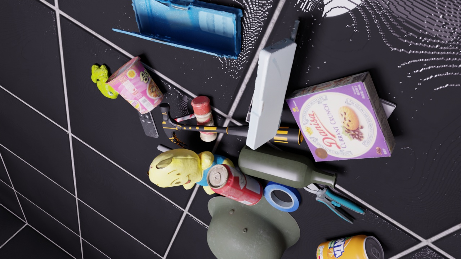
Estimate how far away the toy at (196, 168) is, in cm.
80.7
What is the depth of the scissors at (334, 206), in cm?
74.5
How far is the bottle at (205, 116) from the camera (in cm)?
76.3
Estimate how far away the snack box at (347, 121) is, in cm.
58.6
